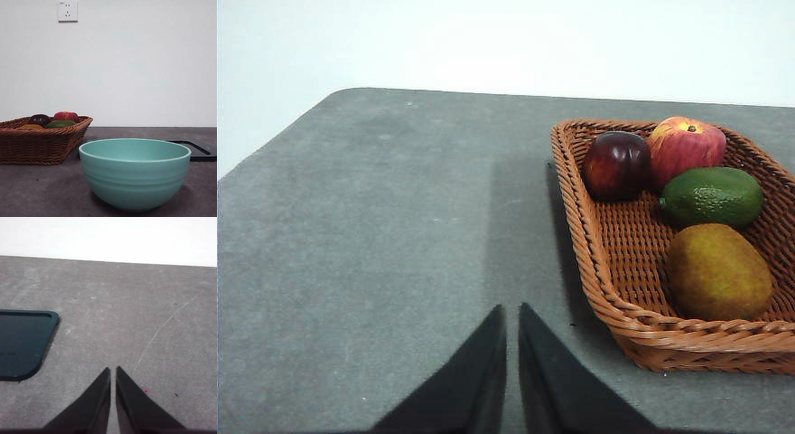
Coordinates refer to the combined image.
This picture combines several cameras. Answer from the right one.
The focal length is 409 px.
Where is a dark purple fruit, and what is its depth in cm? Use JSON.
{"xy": [616, 164], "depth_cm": 36.5}
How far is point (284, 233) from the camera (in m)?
0.34
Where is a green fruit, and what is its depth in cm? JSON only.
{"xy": [712, 196], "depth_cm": 32.7}
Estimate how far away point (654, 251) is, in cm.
33.3
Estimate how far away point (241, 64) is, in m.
0.67
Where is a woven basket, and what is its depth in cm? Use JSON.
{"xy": [614, 312], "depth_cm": 20.3}
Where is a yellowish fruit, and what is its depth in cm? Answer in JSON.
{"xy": [718, 271], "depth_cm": 24.8}
